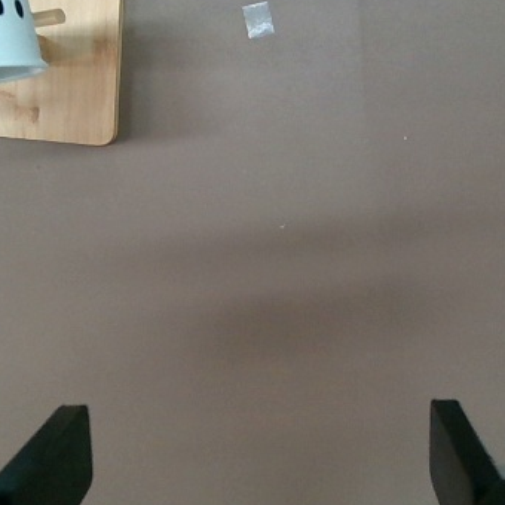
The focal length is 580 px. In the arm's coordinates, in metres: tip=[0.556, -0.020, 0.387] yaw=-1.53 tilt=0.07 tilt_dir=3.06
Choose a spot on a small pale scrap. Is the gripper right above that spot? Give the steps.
Small pale scrap: pixel (260, 20)
Where the gripper would land: (293, 196)
Error right in the picture ≈ -0.026 m
Error up in the picture ≈ 0.165 m
Picture right, in the arm's axes = (cos(yaw), sin(yaw)) = (cos(-1.53), sin(-1.53)) = (0.041, -0.999)
Picture up, in the arm's axes = (-sin(yaw), cos(yaw)) = (0.999, 0.041)
Move = error right × picture right + error up × picture up = -0.026 × (0.041, -0.999) + 0.165 × (0.999, 0.041) = (0.164, 0.033) m
New position = tip + move = (0.556, -0.020) + (0.164, 0.033) = (0.720, 0.013) m
Distance to move = √(0.164² + 0.033²) = 0.167 m
Lined up (within 0.02 m)? 0.167 ≥ 0.02, so no
